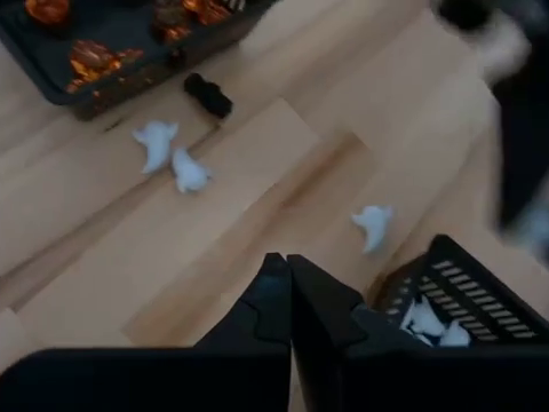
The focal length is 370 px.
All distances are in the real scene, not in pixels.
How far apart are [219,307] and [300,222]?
0.244 ft

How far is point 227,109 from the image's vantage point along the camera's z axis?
233 millimetres

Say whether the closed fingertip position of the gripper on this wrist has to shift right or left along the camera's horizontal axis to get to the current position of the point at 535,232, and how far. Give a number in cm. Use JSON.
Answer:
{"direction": "right", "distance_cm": 11.1}

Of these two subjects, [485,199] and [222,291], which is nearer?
[222,291]

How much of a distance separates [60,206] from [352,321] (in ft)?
0.60

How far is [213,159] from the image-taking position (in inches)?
9.14

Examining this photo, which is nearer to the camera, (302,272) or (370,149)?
(302,272)

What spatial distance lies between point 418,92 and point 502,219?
0.18m

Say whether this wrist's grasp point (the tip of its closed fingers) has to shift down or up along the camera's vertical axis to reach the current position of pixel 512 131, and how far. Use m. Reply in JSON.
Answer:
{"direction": "up", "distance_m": 0.054}

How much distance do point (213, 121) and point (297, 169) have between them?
6.4 centimetres

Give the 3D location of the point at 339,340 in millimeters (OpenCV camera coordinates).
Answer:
(11, 22, 61)

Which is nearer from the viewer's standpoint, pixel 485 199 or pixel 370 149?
pixel 370 149

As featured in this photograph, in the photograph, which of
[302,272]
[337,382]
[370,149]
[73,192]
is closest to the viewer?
[337,382]

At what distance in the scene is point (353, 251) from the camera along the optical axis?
250 millimetres

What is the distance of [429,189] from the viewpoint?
0.29m

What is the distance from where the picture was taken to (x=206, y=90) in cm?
23.1

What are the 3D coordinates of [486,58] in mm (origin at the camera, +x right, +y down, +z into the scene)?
(198, -137, 352)

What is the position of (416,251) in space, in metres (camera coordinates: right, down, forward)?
(0.101, 0.032, 0.267)

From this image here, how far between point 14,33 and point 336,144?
0.21 meters

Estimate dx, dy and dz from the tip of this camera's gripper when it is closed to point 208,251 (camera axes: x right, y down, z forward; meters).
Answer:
(-0.044, 0.006, 0.106)

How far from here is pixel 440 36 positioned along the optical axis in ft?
1.11

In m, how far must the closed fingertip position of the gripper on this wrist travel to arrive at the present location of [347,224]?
0.15

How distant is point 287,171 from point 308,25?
12.5 cm

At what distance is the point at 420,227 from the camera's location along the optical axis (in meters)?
0.27

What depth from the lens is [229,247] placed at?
0.22 m

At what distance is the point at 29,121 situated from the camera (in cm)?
20.1

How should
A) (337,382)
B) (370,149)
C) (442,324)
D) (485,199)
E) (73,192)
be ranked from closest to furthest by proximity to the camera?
(337,382) → (73,192) → (442,324) → (370,149) → (485,199)
